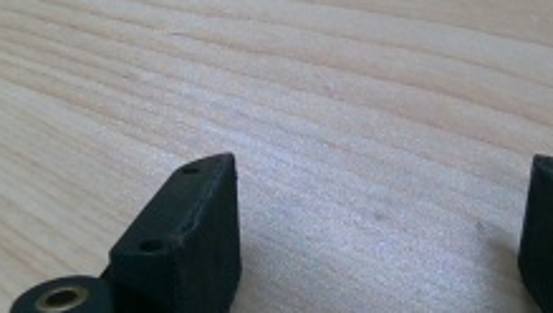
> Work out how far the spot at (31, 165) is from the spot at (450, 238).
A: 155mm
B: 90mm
B
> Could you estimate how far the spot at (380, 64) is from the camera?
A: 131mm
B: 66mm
A
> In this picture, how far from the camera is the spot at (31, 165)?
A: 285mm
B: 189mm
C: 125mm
C
